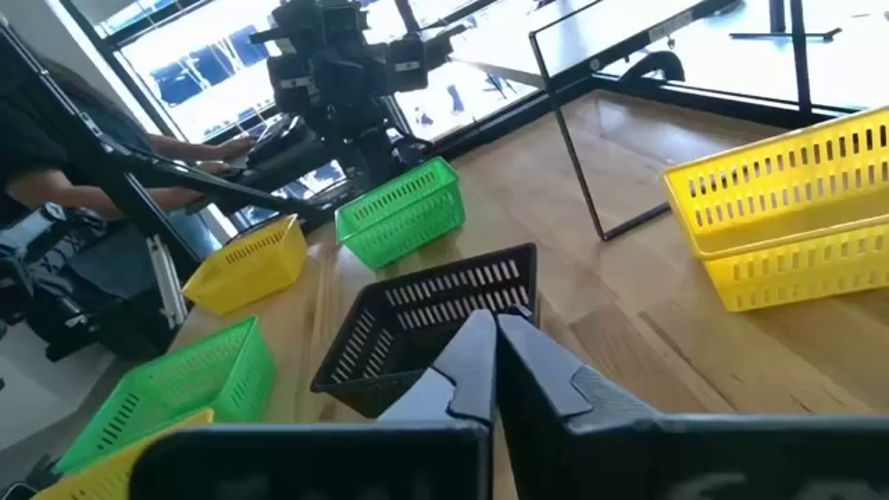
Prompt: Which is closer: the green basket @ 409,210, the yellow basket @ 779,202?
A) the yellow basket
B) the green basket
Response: A) the yellow basket

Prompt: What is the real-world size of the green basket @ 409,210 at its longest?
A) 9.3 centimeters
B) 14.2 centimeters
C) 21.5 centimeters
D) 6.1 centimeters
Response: B) 14.2 centimeters

